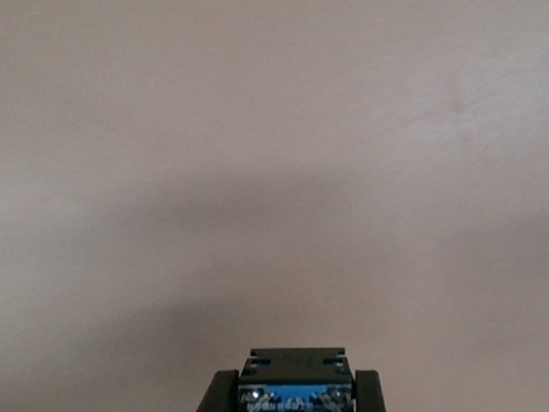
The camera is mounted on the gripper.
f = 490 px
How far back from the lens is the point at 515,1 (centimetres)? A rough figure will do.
around 29 cm
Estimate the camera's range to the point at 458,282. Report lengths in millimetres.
around 312 mm
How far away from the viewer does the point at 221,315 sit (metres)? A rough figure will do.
around 0.33 m
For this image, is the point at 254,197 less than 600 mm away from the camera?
yep
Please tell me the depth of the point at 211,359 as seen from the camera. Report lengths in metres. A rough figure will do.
around 0.33 m
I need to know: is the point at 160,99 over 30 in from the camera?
nope
